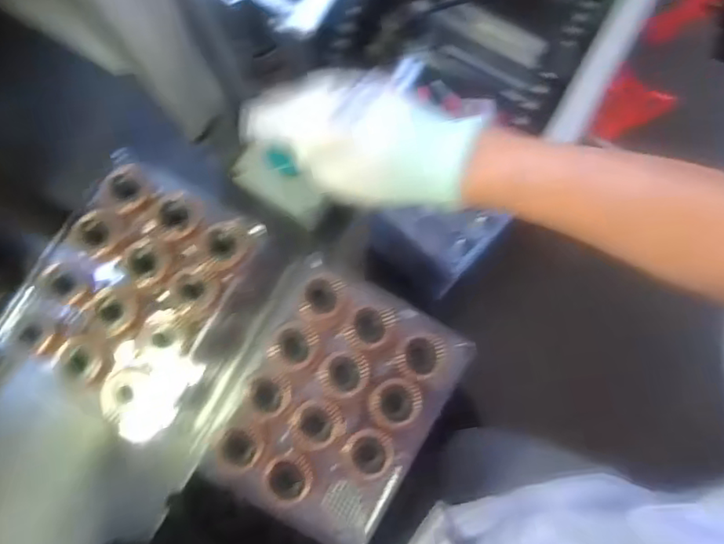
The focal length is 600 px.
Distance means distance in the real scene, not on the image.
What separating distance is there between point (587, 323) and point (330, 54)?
61.3 centimetres

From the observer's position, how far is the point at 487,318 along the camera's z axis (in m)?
1.085

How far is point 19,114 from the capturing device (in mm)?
608

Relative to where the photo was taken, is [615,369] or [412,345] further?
[615,369]

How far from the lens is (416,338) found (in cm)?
49.8

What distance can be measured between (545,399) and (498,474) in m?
0.406

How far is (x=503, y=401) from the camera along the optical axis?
42.74 inches

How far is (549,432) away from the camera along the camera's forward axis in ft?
3.396

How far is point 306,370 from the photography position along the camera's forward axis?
1.625ft

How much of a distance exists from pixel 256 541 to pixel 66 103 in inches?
18.93

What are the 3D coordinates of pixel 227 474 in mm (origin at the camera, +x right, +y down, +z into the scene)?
(-107, 161, 485)

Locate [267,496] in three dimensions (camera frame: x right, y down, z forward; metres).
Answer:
(-0.074, 0.175, 0.478)

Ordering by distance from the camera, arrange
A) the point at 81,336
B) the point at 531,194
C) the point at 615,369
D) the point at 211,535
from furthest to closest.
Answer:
the point at 615,369, the point at 211,535, the point at 81,336, the point at 531,194

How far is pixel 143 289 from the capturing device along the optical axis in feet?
1.611

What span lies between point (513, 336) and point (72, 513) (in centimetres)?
73.6

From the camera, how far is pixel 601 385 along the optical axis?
0.962 m

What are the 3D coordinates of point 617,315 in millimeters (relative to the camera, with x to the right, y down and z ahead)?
(386, 65, 916)

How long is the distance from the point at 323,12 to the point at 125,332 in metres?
0.346

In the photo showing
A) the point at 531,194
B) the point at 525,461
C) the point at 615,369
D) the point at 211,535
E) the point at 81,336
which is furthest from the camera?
the point at 615,369

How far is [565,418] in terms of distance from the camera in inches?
39.93

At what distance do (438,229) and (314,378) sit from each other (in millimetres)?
435

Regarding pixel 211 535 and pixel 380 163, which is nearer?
pixel 380 163

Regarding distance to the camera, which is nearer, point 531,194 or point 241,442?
point 531,194
